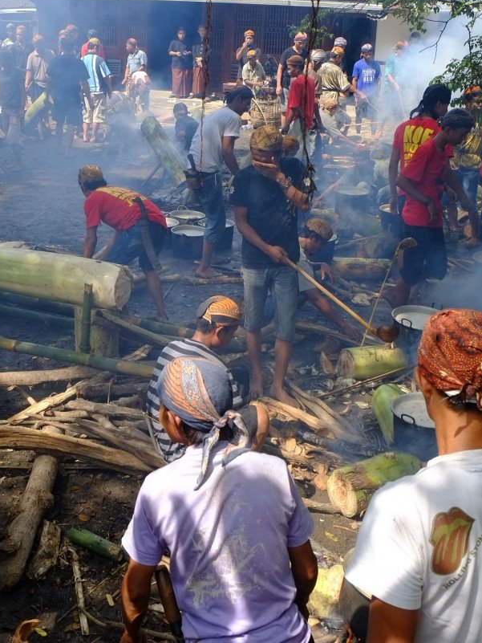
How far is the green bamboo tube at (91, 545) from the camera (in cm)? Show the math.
Edge pixels: (66, 530), (123, 556)
Actual size ≈ 34.7 cm
Size in pixels = √((123 - 66)² + (556 - 530)²) = 63 px
Focal length ≈ 730 px
Distance from the camera = focal length · actual size / size in pixels = 730 · 34.7 / 63 = 402.1 cm
